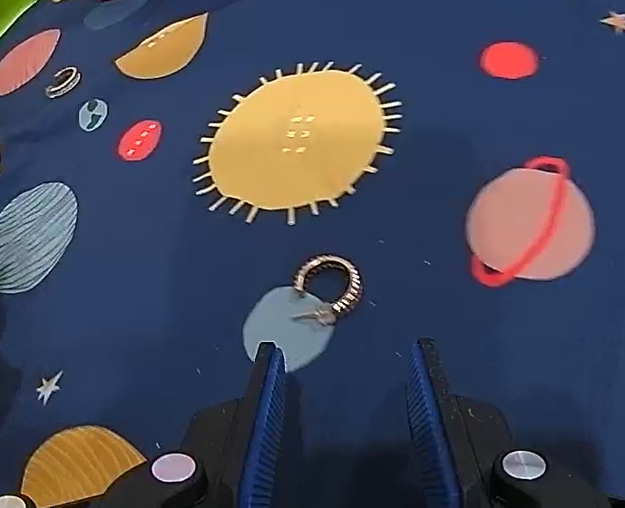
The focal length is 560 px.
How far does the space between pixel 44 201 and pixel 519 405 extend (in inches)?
7.25

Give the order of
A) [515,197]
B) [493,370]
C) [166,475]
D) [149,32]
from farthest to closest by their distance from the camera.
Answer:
1. [149,32]
2. [515,197]
3. [493,370]
4. [166,475]

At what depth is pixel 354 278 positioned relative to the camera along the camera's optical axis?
153 millimetres

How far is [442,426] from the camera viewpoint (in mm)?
90

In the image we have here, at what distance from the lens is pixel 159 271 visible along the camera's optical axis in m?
0.17

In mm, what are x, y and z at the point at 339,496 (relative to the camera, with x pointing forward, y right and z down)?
(125, 6, 58)

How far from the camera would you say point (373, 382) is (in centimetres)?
13.7

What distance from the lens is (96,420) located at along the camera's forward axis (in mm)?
151

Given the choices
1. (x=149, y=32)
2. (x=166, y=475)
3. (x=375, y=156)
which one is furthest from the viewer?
(x=149, y=32)

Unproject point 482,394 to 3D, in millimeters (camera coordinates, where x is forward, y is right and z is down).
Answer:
(127, 40, 34)

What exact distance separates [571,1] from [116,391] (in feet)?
0.68

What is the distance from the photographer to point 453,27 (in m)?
0.19

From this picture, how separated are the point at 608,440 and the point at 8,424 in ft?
0.57

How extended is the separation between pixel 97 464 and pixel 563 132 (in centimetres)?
16.8

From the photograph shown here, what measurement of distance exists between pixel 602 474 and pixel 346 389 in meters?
0.07

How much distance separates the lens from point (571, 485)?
2.80 inches

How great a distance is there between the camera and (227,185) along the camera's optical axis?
7.22 inches

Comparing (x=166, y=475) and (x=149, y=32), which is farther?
(x=149, y=32)

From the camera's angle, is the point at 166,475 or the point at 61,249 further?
the point at 61,249

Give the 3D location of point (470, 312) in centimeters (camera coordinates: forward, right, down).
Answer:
(13.8, 4.0, 1.5)

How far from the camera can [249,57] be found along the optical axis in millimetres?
214

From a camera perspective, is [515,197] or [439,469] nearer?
[439,469]

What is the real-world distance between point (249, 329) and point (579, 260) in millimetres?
90
